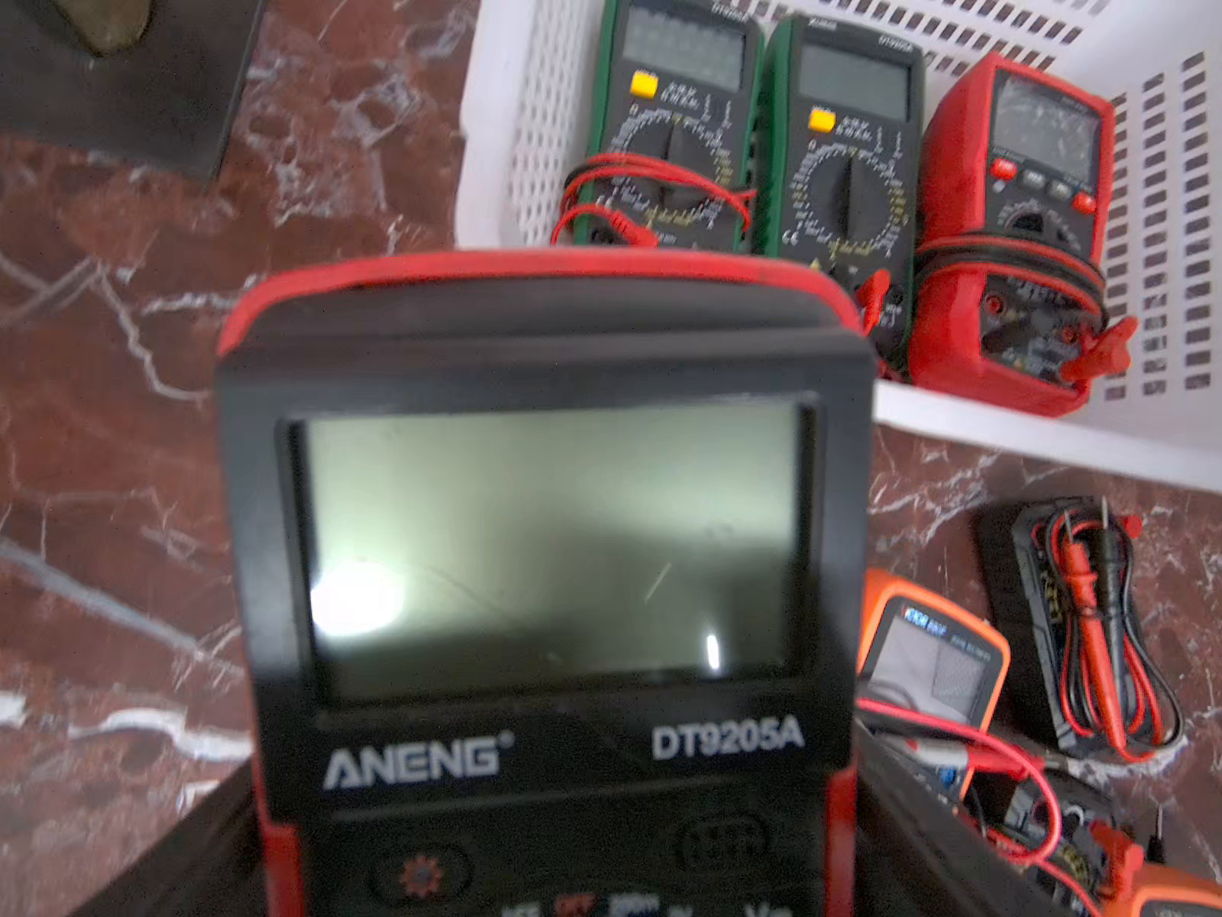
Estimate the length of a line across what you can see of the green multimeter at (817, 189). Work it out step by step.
Physical size ≈ 8.4 cm
Endpoints: (757, 186), (917, 195)
Size in pixels = √((917 − 757)² + (195 − 186)²) = 160 px
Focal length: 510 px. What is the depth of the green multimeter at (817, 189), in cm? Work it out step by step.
Depth = focal length × physical size / size in pixels = 510 × 8.4 / 160 = 26.8 cm
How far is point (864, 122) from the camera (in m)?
0.272
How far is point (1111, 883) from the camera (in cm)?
22.6
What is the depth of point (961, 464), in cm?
29.7
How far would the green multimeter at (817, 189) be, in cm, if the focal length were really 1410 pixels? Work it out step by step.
Depth = focal length × physical size / size in pixels = 1410 × 8.4 / 160 = 74.0 cm
